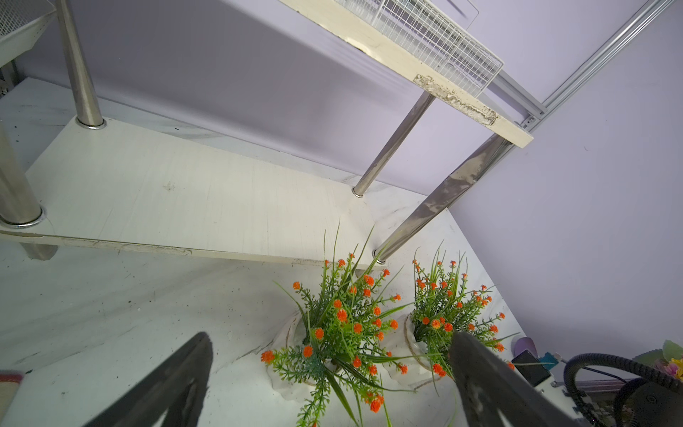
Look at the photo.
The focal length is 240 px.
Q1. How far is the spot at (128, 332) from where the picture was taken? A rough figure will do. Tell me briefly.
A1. Relative to the camera, the spot at (128, 332) sits at a depth of 27cm.

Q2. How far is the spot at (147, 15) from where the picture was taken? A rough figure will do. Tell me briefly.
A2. Relative to the camera, the spot at (147, 15) sits at a depth of 41cm.

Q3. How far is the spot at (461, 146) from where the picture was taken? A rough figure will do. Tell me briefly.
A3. Relative to the camera, the spot at (461, 146) sits at a depth of 78cm.

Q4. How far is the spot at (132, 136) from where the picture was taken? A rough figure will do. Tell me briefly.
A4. Relative to the camera, the spot at (132, 136) sits at a depth of 36cm.

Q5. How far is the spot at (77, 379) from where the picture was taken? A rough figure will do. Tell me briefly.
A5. Relative to the camera, the spot at (77, 379) sits at a depth of 23cm.

